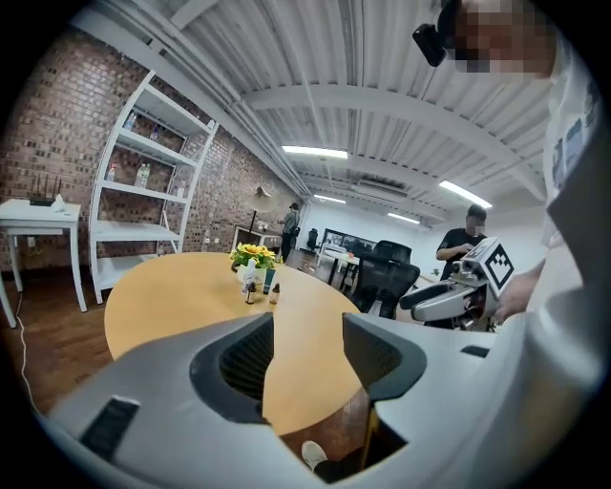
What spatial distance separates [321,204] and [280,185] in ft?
5.403

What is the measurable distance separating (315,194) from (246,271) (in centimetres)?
496.0

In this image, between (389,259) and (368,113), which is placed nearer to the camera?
(389,259)

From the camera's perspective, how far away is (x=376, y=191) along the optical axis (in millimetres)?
3697

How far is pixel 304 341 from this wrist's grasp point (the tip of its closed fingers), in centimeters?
35.5

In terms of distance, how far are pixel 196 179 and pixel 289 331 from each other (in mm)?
1833

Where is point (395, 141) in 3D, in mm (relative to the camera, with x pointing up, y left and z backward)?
(1771, -1557, -2075)

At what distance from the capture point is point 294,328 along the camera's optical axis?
1.373ft

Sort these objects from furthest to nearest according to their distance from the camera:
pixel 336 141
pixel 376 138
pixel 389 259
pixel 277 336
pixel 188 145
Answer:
1. pixel 336 141
2. pixel 376 138
3. pixel 188 145
4. pixel 389 259
5. pixel 277 336

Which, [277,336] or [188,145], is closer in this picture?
[277,336]

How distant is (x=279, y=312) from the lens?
1.562 ft

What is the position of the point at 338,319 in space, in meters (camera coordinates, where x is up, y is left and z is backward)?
(-0.324, -0.117, -0.534)

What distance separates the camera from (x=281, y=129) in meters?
2.627

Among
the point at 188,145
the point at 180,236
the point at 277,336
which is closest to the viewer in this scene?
the point at 277,336

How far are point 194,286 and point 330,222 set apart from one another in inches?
191.42

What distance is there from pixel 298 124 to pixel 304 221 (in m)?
3.382

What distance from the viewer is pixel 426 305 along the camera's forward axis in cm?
15.9

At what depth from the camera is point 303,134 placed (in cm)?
265.6

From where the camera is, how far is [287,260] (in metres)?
4.265

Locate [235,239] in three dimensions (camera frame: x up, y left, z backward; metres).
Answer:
(0.011, 1.685, -3.063)

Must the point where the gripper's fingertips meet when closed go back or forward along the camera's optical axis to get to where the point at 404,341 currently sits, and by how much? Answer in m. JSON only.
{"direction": "back", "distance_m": 0.055}

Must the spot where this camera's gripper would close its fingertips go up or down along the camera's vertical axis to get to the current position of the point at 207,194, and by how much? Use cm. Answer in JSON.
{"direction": "up", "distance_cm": 84.0}

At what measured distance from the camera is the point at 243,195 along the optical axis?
3016 millimetres

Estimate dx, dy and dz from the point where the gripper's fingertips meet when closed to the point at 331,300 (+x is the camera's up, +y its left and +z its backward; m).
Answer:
(-0.259, -0.107, -0.592)

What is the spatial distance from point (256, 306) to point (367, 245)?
15.889 ft

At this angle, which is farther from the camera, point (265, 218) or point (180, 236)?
point (265, 218)

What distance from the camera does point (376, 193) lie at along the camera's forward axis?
12.613 ft
